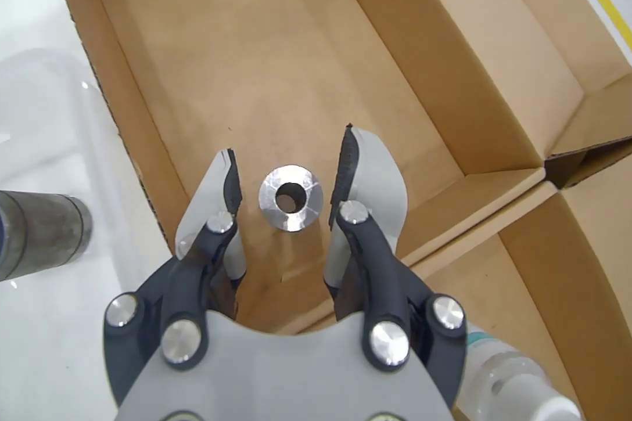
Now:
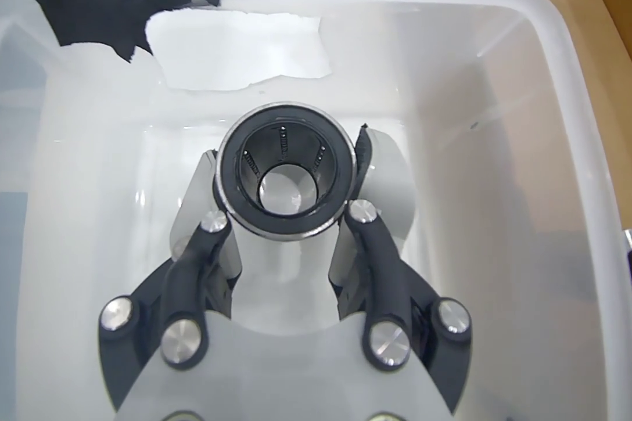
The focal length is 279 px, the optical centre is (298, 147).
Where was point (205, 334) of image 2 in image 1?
on the gripper
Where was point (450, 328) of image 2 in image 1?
on the gripper
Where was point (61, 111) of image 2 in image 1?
out of view
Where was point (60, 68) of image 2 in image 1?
out of view
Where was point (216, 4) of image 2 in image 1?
out of view
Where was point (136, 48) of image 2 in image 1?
out of view
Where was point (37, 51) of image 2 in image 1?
out of view
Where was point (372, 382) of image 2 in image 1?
on the gripper
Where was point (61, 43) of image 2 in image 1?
out of view
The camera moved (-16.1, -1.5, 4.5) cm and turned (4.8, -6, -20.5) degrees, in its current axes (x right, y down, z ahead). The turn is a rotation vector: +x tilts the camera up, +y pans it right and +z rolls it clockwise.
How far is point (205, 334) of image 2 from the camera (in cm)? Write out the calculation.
In image 1: it moves with the camera, so can't triangulate
Depth by eye ≈ 5.7 cm
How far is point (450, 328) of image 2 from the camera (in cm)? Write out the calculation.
In image 1: it moves with the camera, so can't triangulate
Depth by eye ≈ 6.3 cm
